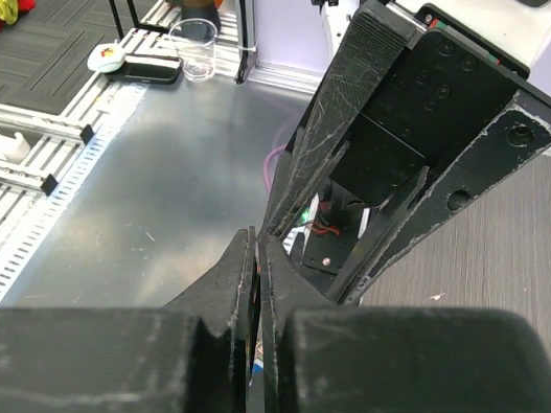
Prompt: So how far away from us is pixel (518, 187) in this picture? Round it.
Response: 67 centimetres

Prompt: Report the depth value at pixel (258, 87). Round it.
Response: 79 centimetres

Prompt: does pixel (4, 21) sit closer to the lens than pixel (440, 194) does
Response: nope

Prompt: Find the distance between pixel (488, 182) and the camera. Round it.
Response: 16 centimetres

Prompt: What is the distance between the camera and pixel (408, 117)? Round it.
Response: 18 centimetres

